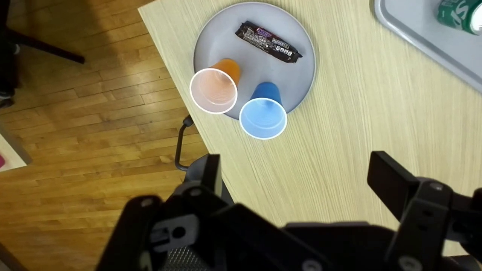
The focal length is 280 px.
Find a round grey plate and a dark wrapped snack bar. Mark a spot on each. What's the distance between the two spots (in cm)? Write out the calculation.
Round grey plate: pixel (295, 84), depth: about 60.6 cm
Dark wrapped snack bar: pixel (268, 41), depth: about 55.9 cm
Difference across the image: about 10.3 cm
Depth difference = 60.6 - 55.9 = 4.7 cm
Total distance = sqrt(difference across the image^2 + depth difference^2) = sqrt(10.3^2 + 4.7^2) = 11.3 cm
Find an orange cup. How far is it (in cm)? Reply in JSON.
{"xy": [213, 90], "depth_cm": 58.7}
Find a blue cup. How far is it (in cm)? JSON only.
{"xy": [263, 118], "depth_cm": 61.6}
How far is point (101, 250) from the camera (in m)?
2.602
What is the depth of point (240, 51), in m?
0.591
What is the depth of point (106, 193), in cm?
218.2
